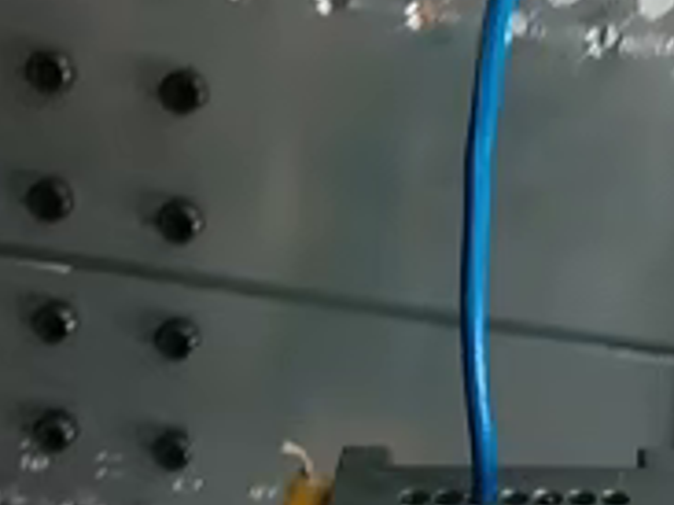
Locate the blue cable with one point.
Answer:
[480, 252]

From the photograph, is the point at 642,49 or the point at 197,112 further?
the point at 197,112

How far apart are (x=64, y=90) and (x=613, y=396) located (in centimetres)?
14.5

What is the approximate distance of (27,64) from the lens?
0.269 metres

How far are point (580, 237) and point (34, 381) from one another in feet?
0.464

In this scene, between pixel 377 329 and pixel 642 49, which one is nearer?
pixel 642 49

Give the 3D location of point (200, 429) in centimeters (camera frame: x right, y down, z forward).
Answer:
(-3.4, 4.5, 28.6)

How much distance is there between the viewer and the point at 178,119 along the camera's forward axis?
266mm

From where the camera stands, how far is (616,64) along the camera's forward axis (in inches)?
9.50

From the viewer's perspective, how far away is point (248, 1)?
0.838ft

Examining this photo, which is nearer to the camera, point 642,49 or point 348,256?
point 642,49

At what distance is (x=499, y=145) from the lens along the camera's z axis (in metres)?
0.252

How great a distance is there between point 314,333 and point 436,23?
3.11 inches

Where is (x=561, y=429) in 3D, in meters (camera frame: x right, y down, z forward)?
(0.055, 0.043, 0.266)

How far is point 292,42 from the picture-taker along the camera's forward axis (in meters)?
0.256

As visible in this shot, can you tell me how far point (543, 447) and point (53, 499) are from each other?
0.425ft

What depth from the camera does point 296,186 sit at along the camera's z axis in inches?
10.40

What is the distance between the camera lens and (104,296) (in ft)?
0.924
